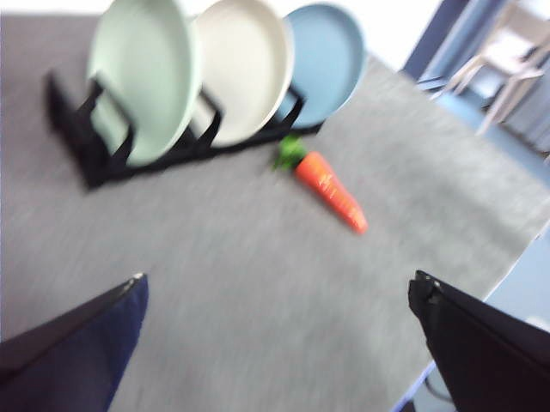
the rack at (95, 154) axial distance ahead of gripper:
33.0 centimeters
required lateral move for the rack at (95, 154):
Left
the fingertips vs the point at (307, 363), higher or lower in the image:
Higher
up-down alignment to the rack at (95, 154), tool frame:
3.1 centimeters down
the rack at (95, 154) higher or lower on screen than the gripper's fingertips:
Higher
